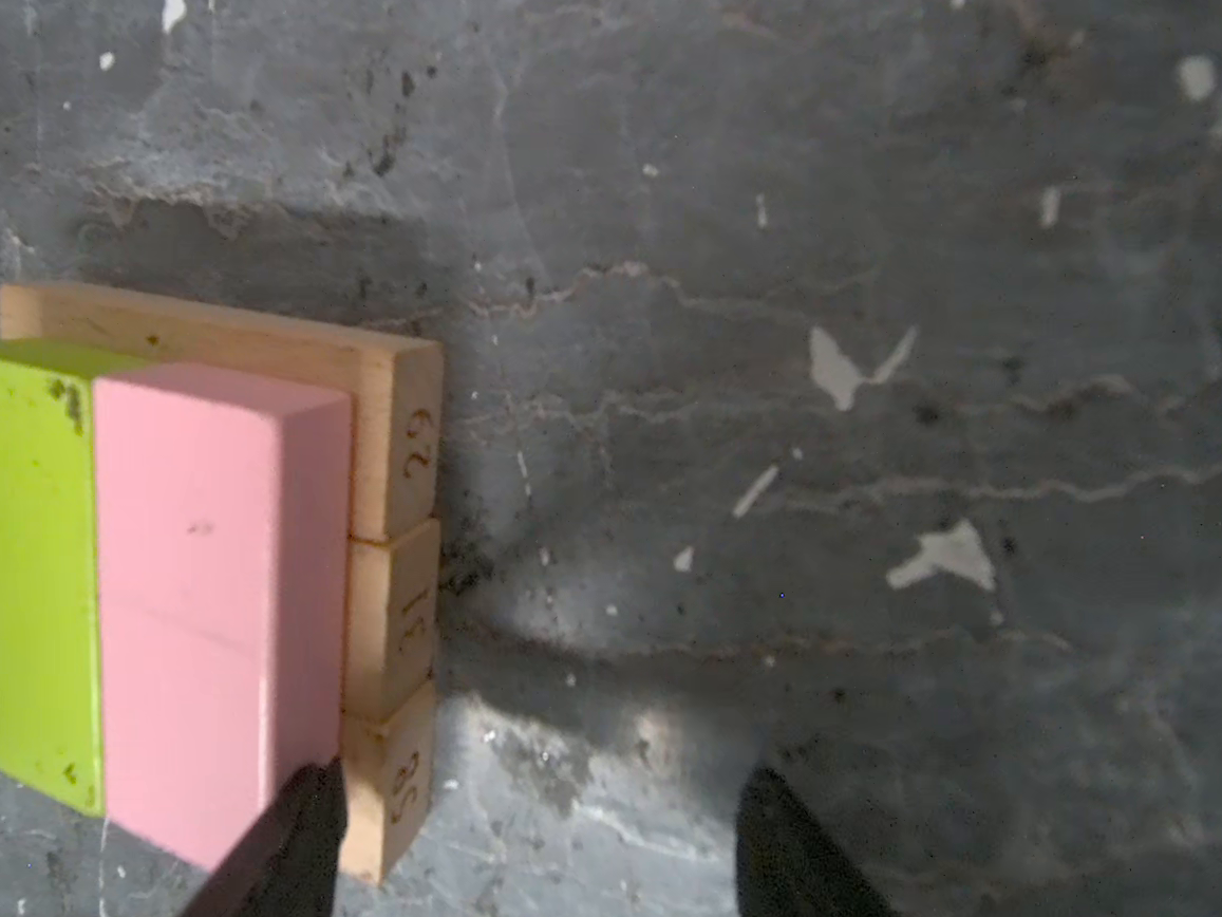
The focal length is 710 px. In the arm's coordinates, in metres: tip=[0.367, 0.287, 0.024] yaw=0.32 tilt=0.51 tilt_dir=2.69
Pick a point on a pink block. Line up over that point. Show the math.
Pink block: at (206, 597)
Going straight down, the gripper lands at: (563, 748)
Offset right in the picture: about -0.036 m
Offset up in the picture: about 0.029 m
Picture right, in the arm's axes = (cos(yaw), sin(yaw)) = (cos(0.32), sin(0.32)) = (0.949, 0.315)
Picture up, in the arm's axes = (-sin(yaw), cos(yaw)) = (-0.315, 0.949)
Move = offset right * picture right + offset up * picture up = -0.036 * (0.949, 0.315) + 0.029 * (-0.315, 0.949) = (-0.043, 0.016) m
Goal = tip + move = (0.367, 0.287) + (-0.043, 0.016) = (0.324, 0.303) m
Length of the move = sqrt((-0.043)^2 + 0.016^2) = 0.046 m
Lined up already (within 0.02 m)? 0.046 >= 0.02, so no
